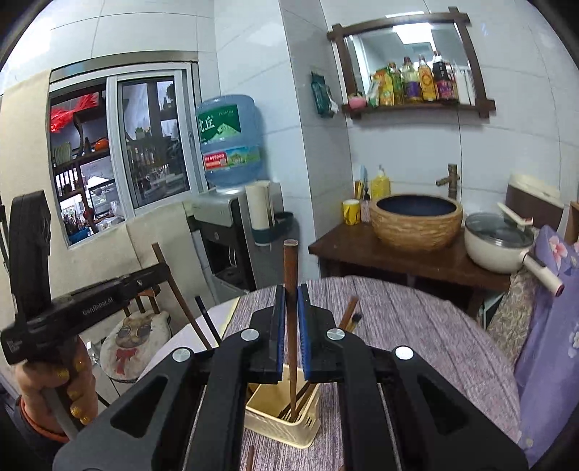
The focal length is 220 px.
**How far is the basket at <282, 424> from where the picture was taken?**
around 6.3 in

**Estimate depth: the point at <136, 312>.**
around 28.6 in

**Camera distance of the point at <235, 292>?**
around 38.6 in

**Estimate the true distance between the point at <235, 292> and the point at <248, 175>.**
around 20.6 in

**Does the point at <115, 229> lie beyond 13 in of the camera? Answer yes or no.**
yes

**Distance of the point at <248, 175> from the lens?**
around 34.8 in

